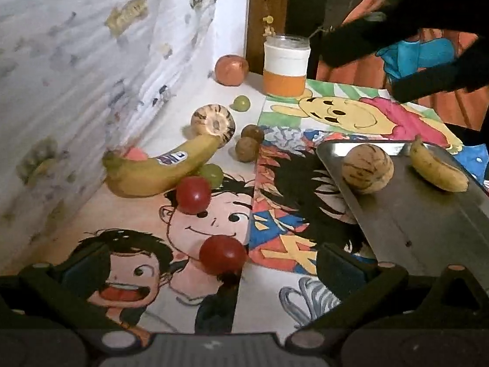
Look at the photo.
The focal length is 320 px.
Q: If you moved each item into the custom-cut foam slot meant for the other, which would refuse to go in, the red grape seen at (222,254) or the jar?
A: the jar
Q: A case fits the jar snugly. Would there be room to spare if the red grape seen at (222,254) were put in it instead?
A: yes
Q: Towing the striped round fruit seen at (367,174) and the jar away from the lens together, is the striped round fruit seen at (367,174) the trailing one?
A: yes
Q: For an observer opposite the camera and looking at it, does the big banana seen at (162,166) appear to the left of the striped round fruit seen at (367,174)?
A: no
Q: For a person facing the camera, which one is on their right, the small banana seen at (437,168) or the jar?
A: the jar
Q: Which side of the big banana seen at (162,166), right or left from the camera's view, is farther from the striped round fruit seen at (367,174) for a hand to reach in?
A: left
